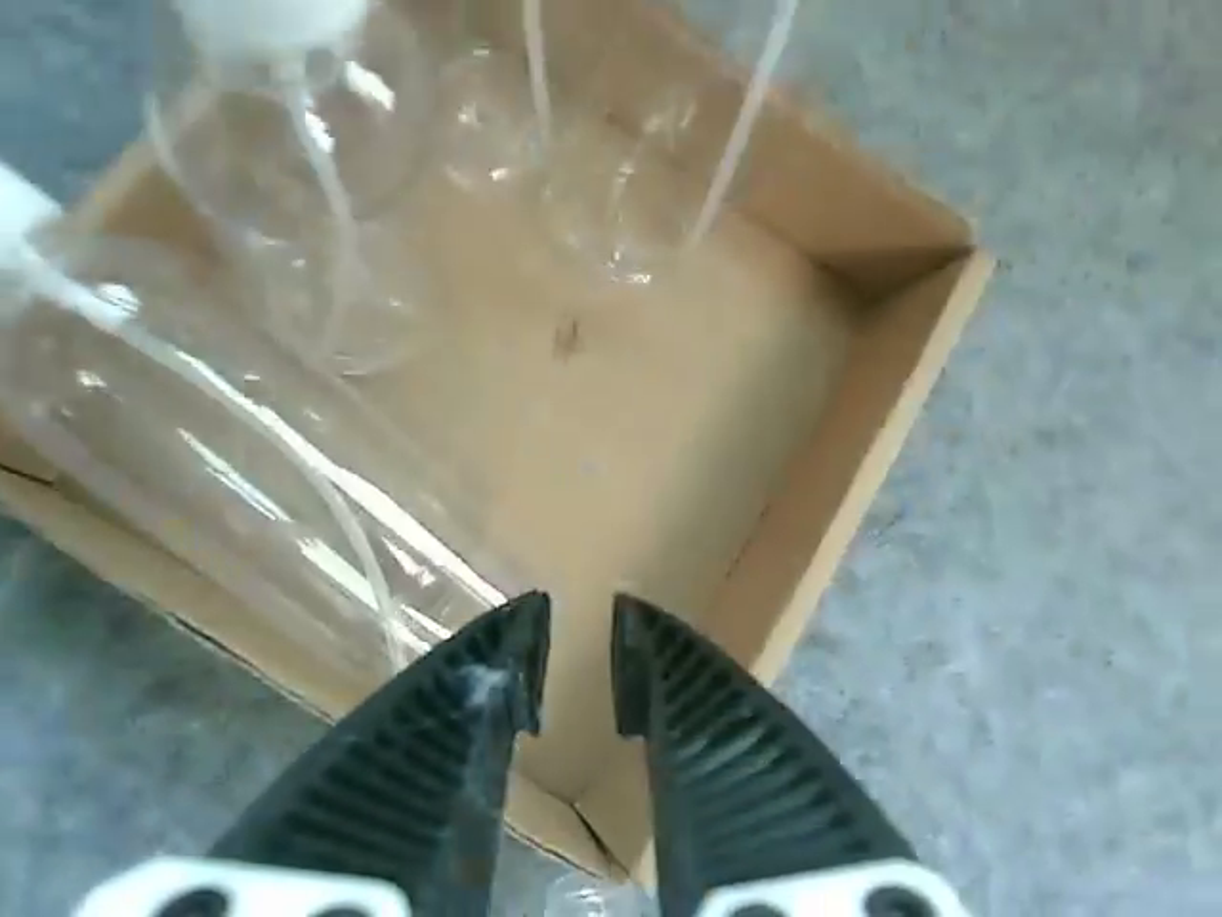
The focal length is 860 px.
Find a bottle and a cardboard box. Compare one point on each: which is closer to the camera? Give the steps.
Bottle: pixel (226, 449), depth ~ 18.8 cm
Cardboard box: pixel (707, 438), depth ~ 21.1 cm
Depths: 18.8 < 21.1
Closer: bottle
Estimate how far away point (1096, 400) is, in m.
0.238
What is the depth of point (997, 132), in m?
0.247
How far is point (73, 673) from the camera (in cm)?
17.6
